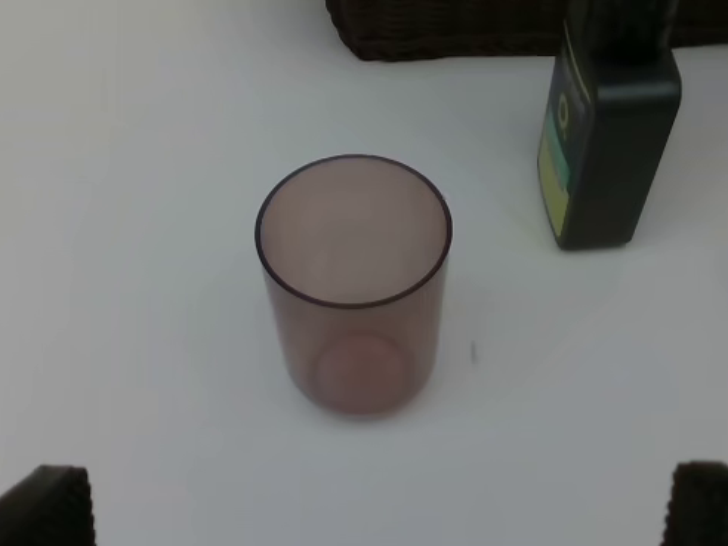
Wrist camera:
Shift needed to aim at the dark bottle, excluding any forward motion? Roughly is fine.
0.10 m to the right, 0.01 m up
Is the mauve cup still farther away than 0.12 m along the line the tool tip is pointing? Reply YES or NO.
YES
hand lined up w/ the mauve cup to within 0.03 m? Reply YES or NO.
NO
The dark bottle: how far in front of the fingers, along the direction the hand points? Roughly is fine.
0.26 m
